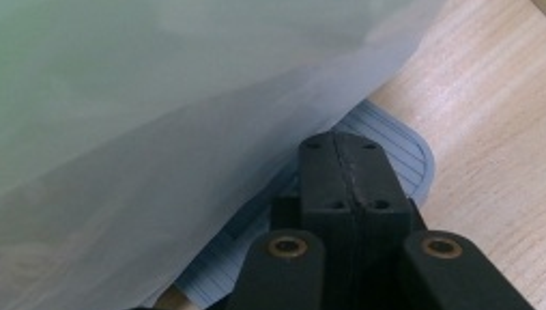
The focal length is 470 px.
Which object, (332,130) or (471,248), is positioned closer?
(471,248)

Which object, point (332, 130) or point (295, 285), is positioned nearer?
point (295, 285)

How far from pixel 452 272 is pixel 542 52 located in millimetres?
108

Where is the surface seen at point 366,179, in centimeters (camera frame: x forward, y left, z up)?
(8.6, -1.7, -0.5)

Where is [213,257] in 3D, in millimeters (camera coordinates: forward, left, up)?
(96, 12, -21)

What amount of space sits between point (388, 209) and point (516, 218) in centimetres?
5.8

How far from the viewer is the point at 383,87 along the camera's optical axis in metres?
0.144

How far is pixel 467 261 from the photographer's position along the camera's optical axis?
0.066 m

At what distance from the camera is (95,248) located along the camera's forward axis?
0.075 meters

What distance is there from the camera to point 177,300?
98mm

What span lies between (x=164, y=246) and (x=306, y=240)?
0.025 m

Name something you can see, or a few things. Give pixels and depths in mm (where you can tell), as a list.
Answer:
- grey ribbed pedal (403, 151): 119 mm
- bin bag (59, 110)

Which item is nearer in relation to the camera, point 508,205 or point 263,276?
point 263,276

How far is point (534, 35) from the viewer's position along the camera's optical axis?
144mm

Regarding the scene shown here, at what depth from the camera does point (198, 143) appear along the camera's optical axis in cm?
7.6

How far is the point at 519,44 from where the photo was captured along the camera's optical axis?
0.470 ft

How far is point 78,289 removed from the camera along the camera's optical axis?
7.8 centimetres
